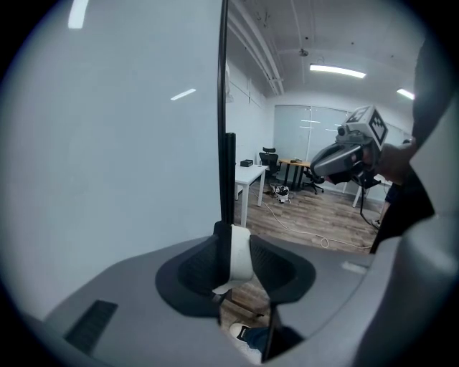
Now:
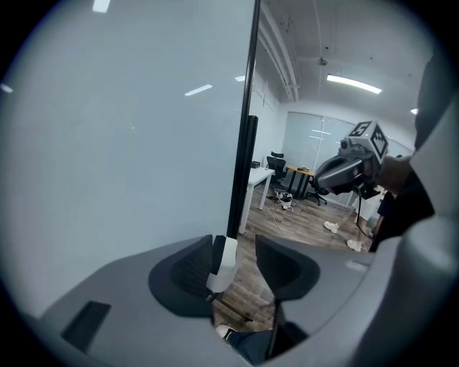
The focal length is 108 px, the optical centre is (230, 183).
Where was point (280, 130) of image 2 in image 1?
[268, 124]
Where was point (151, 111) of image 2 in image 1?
[132, 165]
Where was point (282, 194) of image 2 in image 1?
[278, 188]
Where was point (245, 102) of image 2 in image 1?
[220, 122]
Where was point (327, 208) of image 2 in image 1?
[324, 196]
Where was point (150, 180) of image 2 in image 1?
[146, 218]
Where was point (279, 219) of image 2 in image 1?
[278, 213]
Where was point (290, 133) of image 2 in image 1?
[279, 127]
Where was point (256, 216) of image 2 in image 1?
[255, 213]
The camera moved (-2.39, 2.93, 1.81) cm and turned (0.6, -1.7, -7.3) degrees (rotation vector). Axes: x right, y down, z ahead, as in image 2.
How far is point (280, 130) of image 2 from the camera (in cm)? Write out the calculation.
Match in image 1: (268, 124)
Lens distortion: too large to triangulate
Depth by eye ≈ 295.3 cm
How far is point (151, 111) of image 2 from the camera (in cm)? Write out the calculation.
Match in image 1: (132, 165)
Lens distortion: too large to triangulate
Depth by eye ≈ 6.4 cm
